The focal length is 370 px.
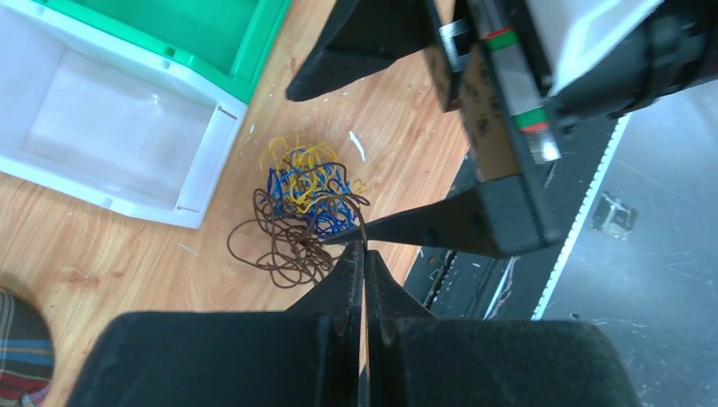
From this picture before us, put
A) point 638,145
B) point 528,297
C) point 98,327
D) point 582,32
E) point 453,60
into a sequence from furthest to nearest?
point 638,145 → point 528,297 → point 98,327 → point 453,60 → point 582,32

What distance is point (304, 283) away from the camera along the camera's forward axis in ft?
1.216

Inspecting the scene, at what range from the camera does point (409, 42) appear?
18.7cm

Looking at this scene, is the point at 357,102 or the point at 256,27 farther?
the point at 357,102

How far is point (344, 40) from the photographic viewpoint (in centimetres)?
16.6

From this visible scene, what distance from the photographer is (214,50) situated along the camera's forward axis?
1.149 feet

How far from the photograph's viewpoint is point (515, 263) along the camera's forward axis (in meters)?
0.411

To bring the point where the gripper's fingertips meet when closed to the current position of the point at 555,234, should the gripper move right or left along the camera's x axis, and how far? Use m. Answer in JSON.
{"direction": "right", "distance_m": 0.050}

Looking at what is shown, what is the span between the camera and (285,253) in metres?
0.367

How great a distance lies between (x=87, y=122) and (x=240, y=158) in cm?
13.8

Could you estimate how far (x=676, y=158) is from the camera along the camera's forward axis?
0.455m

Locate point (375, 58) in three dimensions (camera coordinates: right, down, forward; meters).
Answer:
(0.005, -0.077, 0.190)

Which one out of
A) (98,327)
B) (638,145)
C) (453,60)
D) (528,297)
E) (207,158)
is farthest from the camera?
(638,145)

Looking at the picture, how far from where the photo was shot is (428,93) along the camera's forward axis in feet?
1.294

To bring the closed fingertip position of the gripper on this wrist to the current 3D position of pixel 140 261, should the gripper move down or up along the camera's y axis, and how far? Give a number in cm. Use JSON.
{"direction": "down", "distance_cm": 3.3}

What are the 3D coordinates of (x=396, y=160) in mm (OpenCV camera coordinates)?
(33, -49, 389)

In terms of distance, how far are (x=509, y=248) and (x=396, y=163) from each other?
0.298 metres

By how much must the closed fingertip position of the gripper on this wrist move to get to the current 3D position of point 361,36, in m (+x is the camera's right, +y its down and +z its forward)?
(-0.001, -0.097, 0.018)

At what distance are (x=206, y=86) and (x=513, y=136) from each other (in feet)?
0.880

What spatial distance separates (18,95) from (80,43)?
7.0 cm

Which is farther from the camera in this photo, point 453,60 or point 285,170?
point 285,170

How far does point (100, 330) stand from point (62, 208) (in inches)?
4.65

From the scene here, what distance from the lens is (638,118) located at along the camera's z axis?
0.444 m

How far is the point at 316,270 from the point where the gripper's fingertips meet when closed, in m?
0.231

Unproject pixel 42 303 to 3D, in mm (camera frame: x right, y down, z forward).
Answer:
(-293, 88, 328)

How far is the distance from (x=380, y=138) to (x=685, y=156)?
396 mm

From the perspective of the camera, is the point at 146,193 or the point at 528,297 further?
the point at 528,297
